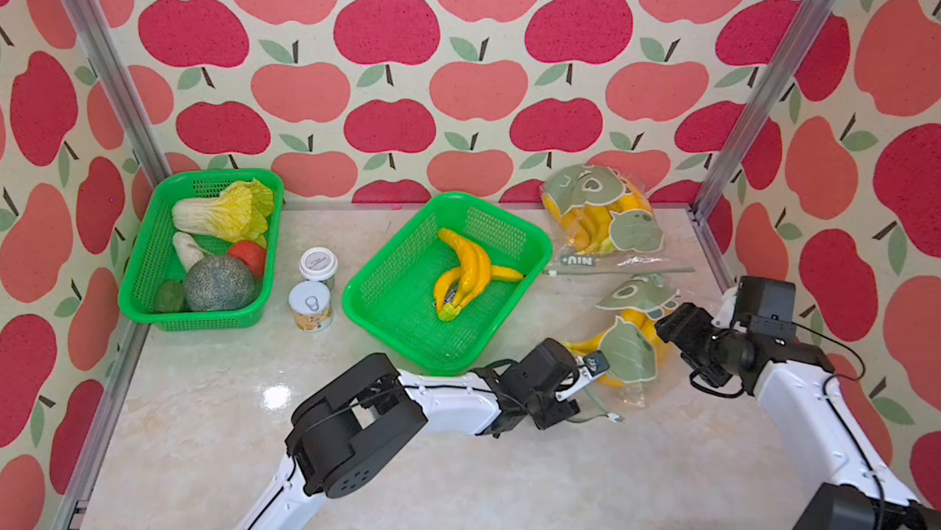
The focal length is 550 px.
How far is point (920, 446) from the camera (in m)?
0.736
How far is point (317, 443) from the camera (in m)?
0.554
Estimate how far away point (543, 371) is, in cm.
74.2
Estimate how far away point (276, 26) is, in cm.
96.2
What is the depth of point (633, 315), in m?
0.923
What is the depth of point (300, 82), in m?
1.044
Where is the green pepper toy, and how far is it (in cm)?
(171, 296), 101.5 cm
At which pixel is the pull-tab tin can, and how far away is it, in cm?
(310, 301), 100.8 cm
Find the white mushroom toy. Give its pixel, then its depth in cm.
(187, 252), 110.0 cm
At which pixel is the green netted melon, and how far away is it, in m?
(218, 283), 0.960 m
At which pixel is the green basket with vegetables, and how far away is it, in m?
(205, 250), 1.111 m
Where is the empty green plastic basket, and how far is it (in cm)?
(393, 293), 107.7 cm
